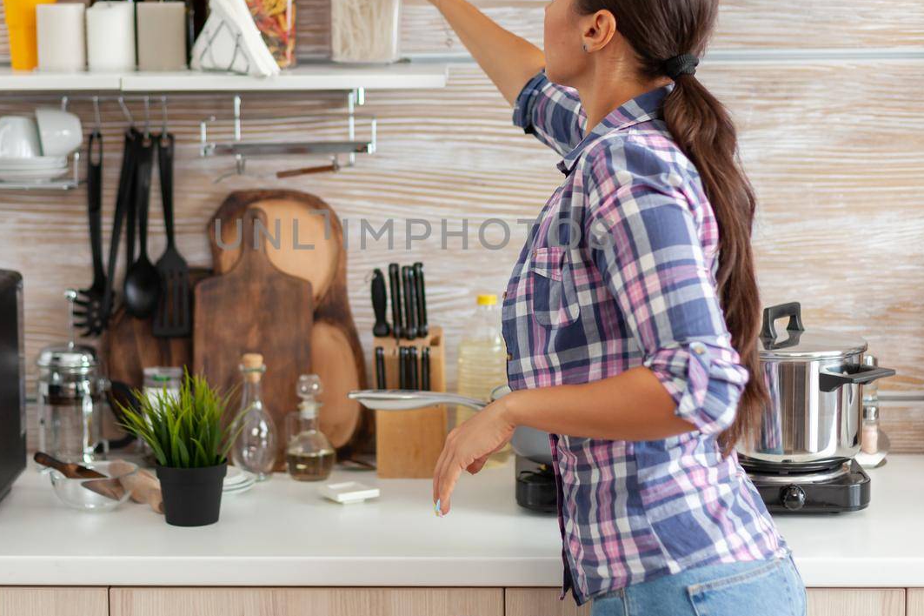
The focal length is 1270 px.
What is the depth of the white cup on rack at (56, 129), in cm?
217.0
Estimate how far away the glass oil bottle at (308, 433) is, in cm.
213.7
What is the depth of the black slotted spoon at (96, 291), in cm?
224.4
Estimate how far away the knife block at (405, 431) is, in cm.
213.5
